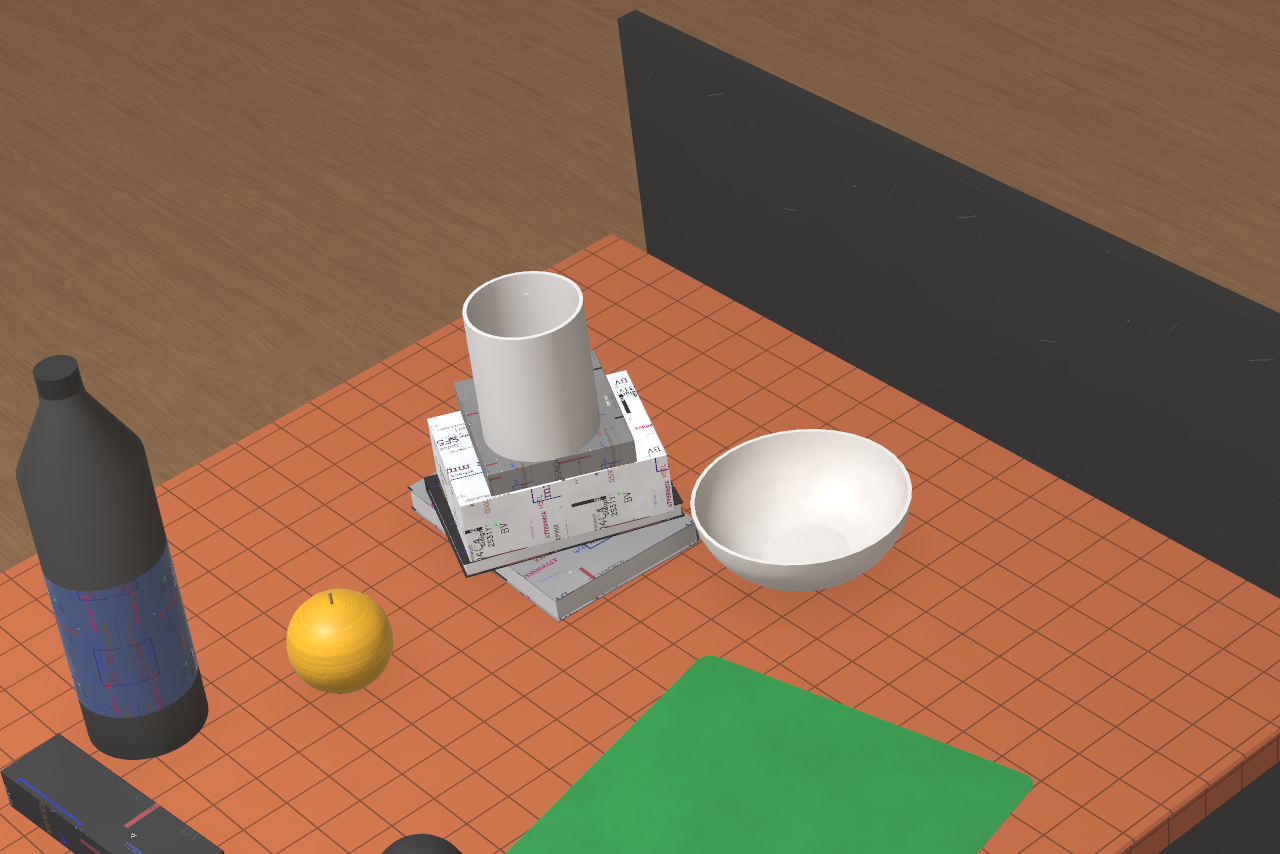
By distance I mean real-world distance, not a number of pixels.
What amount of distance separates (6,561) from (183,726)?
167.5 centimetres

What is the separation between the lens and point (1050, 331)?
240.4 centimetres

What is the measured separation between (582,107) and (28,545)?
114.6cm

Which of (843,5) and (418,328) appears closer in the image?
(418,328)

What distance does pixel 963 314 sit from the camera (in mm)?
2481

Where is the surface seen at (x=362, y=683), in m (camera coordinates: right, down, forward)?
(-0.198, 0.183, 2.267)

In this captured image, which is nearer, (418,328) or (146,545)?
(146,545)

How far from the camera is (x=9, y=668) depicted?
2.357 m

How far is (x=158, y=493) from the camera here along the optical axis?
2.514m

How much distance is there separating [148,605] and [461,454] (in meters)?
0.288

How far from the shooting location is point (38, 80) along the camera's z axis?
4.844m

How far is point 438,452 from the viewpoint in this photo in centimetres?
238.1

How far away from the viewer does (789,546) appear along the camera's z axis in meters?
2.367

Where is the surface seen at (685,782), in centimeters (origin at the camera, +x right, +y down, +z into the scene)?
(3.1, 24.3, 217.7)

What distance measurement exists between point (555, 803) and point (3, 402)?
2142mm

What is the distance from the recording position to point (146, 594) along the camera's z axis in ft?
7.169

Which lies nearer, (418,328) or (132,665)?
(132,665)

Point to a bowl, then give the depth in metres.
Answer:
[802, 508], 2.396 metres
